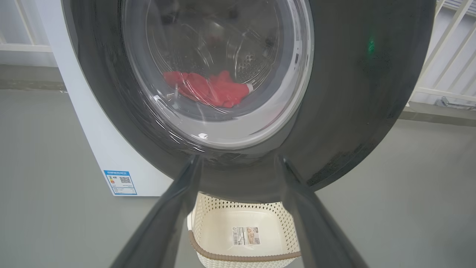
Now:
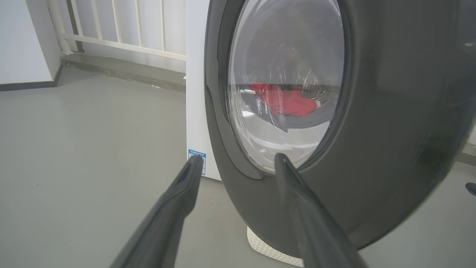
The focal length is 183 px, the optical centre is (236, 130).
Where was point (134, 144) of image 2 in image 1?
[38, 176]
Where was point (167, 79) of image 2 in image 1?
hidden
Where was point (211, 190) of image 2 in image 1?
[147, 212]
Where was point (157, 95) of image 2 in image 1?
[70, 103]
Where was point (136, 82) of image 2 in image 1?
[39, 90]
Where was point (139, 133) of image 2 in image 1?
[45, 158]
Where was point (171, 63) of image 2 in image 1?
hidden
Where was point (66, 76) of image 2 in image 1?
out of view
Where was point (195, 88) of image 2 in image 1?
[82, 93]
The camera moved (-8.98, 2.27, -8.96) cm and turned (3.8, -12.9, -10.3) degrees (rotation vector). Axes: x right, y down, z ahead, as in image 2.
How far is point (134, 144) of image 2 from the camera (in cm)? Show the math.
In image 1: (38, 176)
Lens distortion: too large to triangulate
Depth by eye ≈ 80.2 cm
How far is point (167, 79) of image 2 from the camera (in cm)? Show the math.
In image 1: hidden, so can't triangulate
Depth by eye ≈ 124.8 cm
